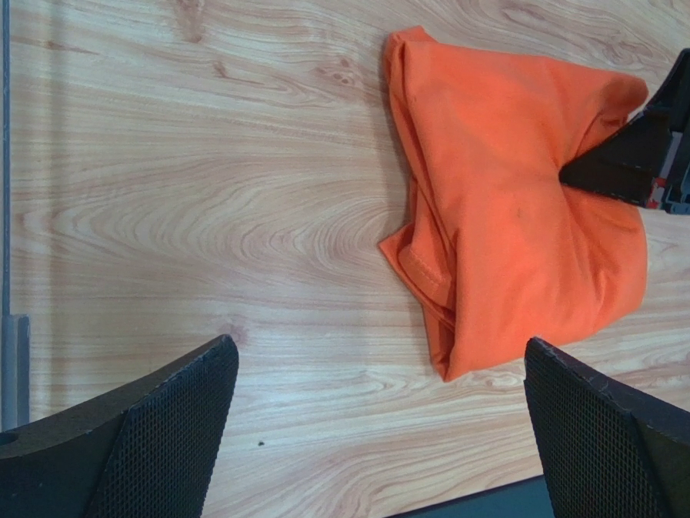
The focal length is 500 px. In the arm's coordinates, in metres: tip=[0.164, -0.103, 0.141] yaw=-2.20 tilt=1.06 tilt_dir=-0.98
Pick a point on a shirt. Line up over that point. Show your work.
Shirt: pixel (520, 196)
Where the gripper would land: (247, 335)
Error right in the picture: about 0.174 m
Error up in the picture: about 0.094 m
Picture right, in the arm's axes = (cos(yaw), sin(yaw)) = (cos(-2.20), sin(-2.20)) = (-0.589, -0.808)
Picture up, in the arm's axes = (-sin(yaw), cos(yaw)) = (0.808, -0.589)
Move = error right * picture right + error up * picture up = 0.174 * (-0.589, -0.808) + 0.094 * (0.808, -0.589) = (-0.027, -0.196) m
New position = tip + move = (0.164, -0.103) + (-0.027, -0.196) = (0.137, -0.299) m
Distance to move = sqrt((-0.027)^2 + (-0.196)^2) = 0.198 m
Already lined up (within 0.02 m)? 0.198 >= 0.02, so no
